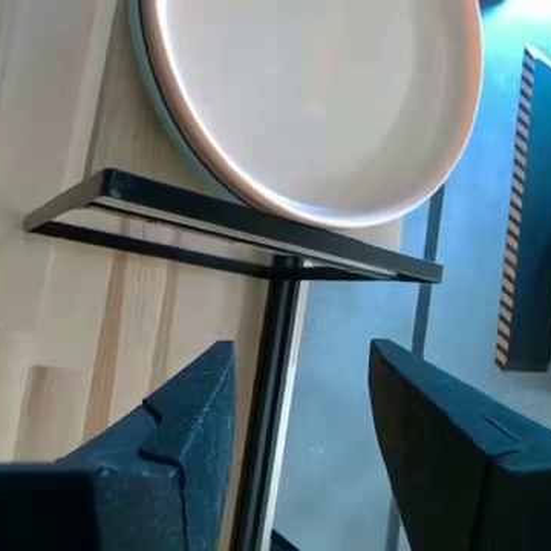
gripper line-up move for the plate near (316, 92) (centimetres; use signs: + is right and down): 1.6, -5.4
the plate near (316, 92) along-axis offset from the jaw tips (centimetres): 16.7
